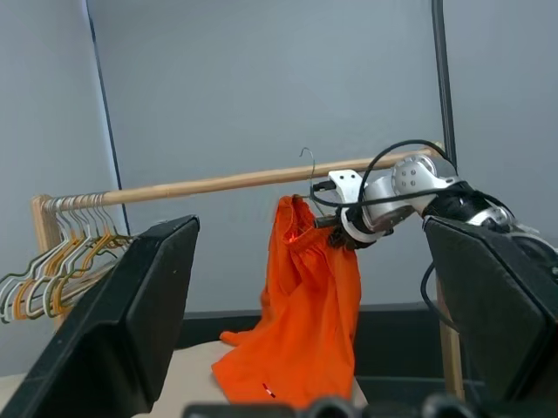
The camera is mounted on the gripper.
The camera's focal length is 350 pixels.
<question>Which object, the shorts at (306,323) or the surface at (344,358), has more distance to the camera?</question>
<answer>shorts at (306,323)</answer>
<question>What distance is the surface at (328,390) from the camera at in centimetres? Digits only.</question>
<answer>44.3</answer>
<question>At what distance from the camera does the surface at (486,368) appear in centimetres? Digits only.</question>
<answer>7.8</answer>
<question>Could you work out the distance between the surface at (543,359) and the shorts at (306,323) in centimetres? Digits only.</question>
<answer>52.5</answer>
<question>So how far is the surface at (112,203) from the surface at (344,358) in centimetres? Digits only.</question>
<answer>50.8</answer>
<question>Depth reading at the surface at (112,203) in centimetres? Digits only.</question>
<answer>67.0</answer>
<question>What's the range from the camera to the surface at (533,268) in centimetres? Digits only.</question>
<answer>6.9</answer>
